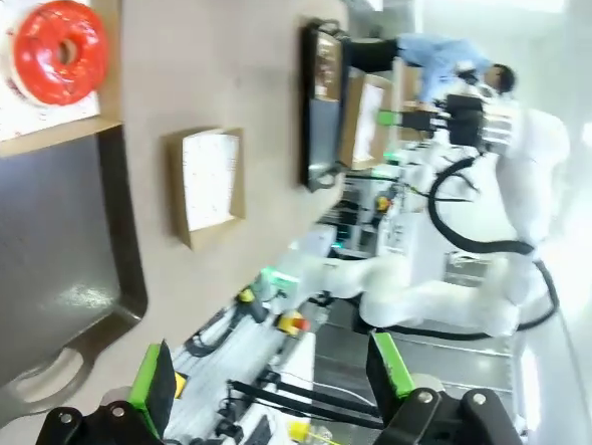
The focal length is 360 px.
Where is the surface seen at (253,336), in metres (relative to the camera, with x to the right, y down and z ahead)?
(-0.126, 0.340, 1.048)

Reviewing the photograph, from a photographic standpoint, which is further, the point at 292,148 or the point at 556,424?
the point at 556,424

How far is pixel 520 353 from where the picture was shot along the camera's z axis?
3.56 m

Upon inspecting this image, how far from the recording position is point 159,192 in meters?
0.42

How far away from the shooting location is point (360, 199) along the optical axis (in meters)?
2.51

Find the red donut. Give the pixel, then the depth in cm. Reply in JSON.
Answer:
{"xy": [61, 39], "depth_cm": 21.9}

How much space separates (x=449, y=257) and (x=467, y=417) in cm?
386.1

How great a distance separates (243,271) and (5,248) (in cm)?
43.9

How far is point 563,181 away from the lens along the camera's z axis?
3.31 meters

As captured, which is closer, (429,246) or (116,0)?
(116,0)

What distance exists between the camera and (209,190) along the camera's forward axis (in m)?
0.51

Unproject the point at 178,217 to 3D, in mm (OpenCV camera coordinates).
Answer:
(-150, -7, 447)

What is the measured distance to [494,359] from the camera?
377.7cm

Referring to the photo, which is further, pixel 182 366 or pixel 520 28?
pixel 520 28

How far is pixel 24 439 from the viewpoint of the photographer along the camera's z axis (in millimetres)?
242

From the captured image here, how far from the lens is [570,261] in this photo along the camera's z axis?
2828 millimetres

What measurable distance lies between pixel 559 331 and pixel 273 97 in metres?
3.49

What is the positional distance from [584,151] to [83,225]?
4.03 metres
